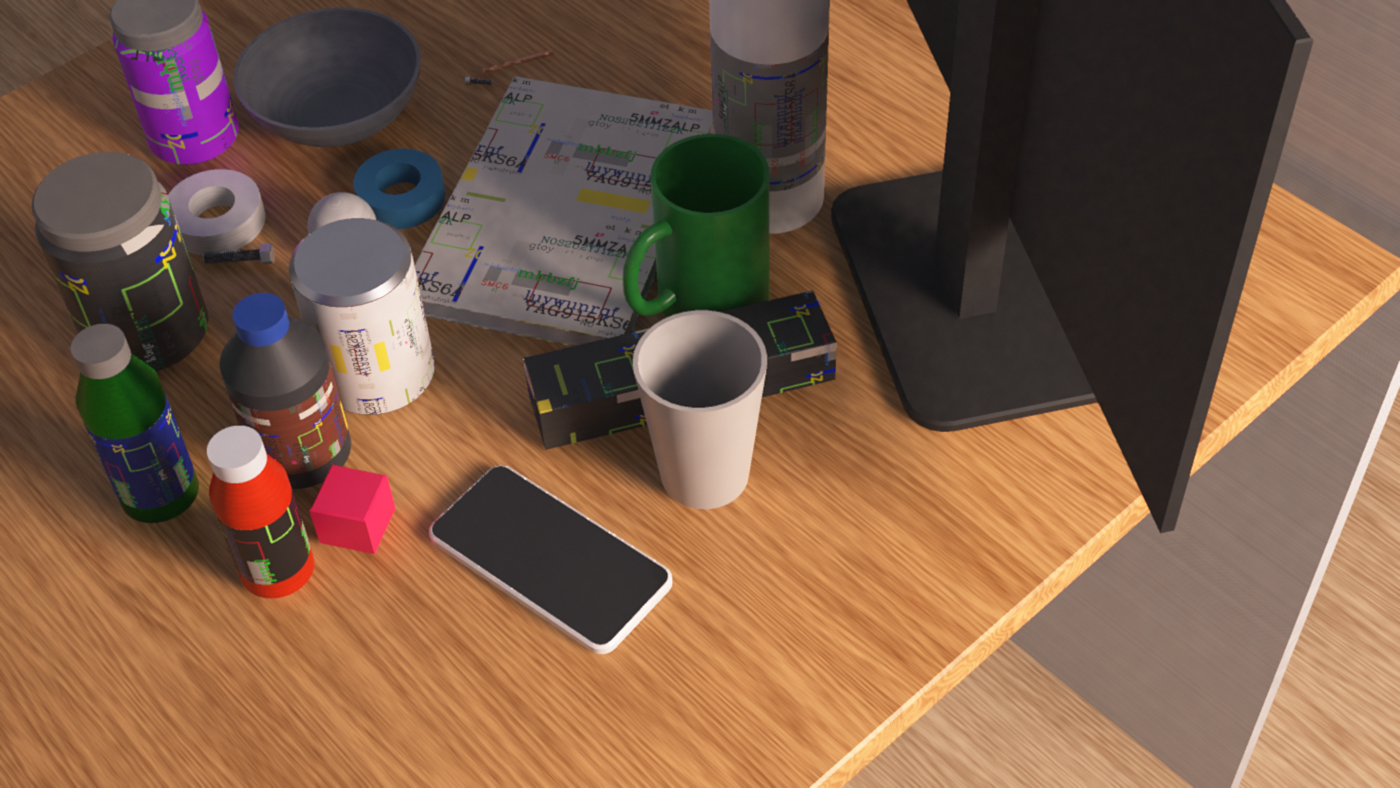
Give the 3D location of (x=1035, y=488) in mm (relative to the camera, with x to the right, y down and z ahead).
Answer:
(204, 58, 1139)

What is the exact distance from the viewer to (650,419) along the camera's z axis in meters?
1.08

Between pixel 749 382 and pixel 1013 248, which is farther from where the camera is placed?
pixel 1013 248

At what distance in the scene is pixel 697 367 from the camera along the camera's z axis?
1122mm

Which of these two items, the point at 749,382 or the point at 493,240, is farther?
the point at 493,240

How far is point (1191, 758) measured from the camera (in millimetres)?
1860

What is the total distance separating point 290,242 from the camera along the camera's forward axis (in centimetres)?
129.2

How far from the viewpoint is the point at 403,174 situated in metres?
1.32

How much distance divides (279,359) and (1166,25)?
0.53 m

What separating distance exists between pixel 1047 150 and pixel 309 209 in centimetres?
53.3

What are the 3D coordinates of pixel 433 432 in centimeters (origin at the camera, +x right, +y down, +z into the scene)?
(-16.8, 2.4, 118.0)

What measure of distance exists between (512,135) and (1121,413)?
1.689 ft

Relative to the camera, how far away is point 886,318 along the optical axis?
1217mm

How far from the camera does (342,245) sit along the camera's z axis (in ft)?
3.72

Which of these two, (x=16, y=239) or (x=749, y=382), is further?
(x=16, y=239)

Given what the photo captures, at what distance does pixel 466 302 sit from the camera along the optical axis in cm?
123.0

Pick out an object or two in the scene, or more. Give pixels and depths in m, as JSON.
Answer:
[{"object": "phone", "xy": [551, 558], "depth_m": 1.106}, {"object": "jar", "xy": [120, 255], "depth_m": 1.133}]

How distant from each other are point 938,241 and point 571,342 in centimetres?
25.0
